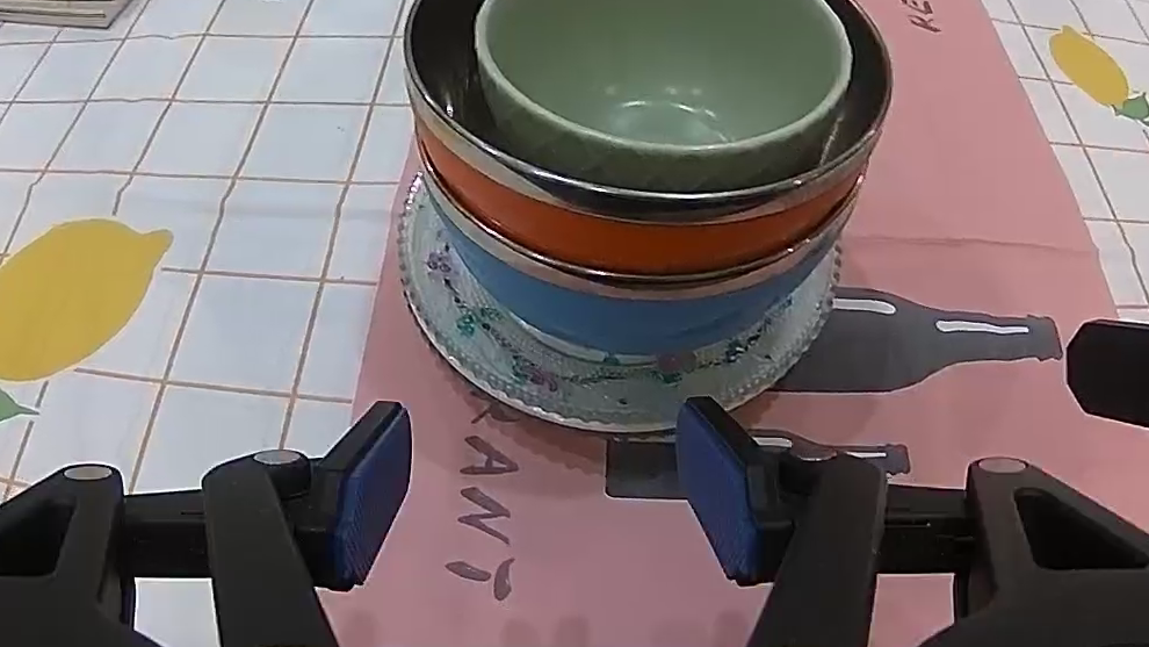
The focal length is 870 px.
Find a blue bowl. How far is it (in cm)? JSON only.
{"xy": [628, 325], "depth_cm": 20.9}
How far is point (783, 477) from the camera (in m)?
0.106
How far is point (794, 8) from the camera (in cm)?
22.0
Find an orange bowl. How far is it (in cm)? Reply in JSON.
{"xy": [556, 230], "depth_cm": 18.7}
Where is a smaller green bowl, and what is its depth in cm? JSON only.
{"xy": [647, 63], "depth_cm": 23.7}
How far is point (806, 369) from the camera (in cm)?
27.0
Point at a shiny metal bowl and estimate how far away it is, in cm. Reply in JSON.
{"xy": [440, 26], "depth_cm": 21.1}
